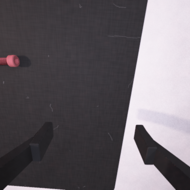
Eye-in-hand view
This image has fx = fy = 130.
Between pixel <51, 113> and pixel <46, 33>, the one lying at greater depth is pixel <51, 113>.
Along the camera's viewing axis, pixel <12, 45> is 174 millimetres out.
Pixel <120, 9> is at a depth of 156 millimetres.
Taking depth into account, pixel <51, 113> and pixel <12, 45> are 111 millimetres apart.
